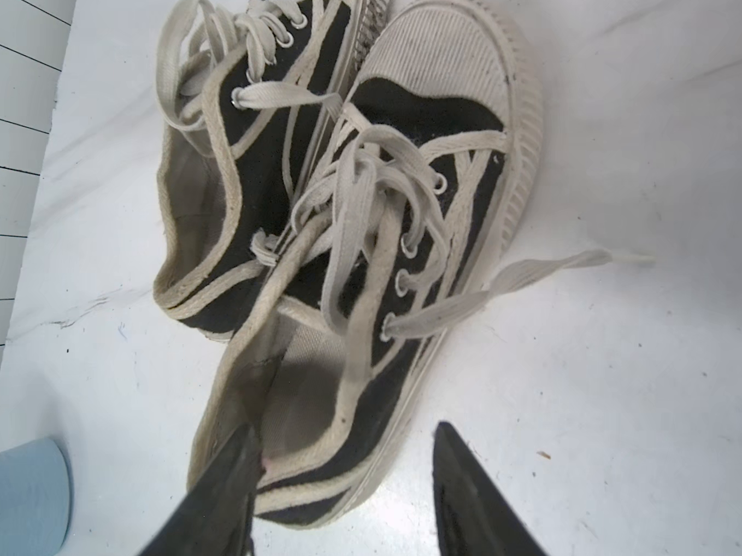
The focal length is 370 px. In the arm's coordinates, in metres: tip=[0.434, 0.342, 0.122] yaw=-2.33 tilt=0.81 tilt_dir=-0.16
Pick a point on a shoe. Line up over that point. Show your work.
Shoe: pixel (408, 210)
Going straight down, the gripper lands at: (451, 378)
Gap right in the picture ~ 0.004 m
Gap up in the picture ~ 0.066 m
Picture right, in the arm's axes = (cos(yaw), sin(yaw)) = (cos(-2.33), sin(-2.33)) = (-0.688, -0.725)
Picture up, in the arm's axes = (-sin(yaw), cos(yaw)) = (0.725, -0.688)
Move = gap right * picture right + gap up * picture up = 0.004 * (-0.688, -0.725) + 0.066 * (0.725, -0.688) = (0.045, -0.048) m
Target = tip + move = (0.434, 0.342) + (0.045, -0.048) = (0.479, 0.294) m
Distance to move = sqrt(0.045**2 + (-0.048)**2) = 0.066 m
Lined up already (within 0.02 m)? 0.066 >= 0.02, so no
